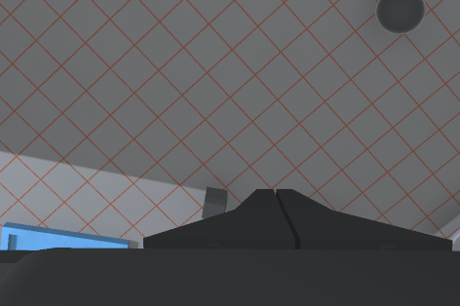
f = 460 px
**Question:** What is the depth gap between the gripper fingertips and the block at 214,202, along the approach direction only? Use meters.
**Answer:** 0.278 meters

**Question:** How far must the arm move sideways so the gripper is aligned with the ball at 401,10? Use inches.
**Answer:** Right: 5.1 inches

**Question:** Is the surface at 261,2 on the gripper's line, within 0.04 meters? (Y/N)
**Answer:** N

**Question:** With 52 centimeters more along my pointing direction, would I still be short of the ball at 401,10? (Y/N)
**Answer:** N

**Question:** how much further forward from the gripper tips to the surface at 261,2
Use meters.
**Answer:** 0.301 meters

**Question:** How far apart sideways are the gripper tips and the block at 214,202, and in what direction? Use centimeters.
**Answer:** Left: 3.4 centimeters

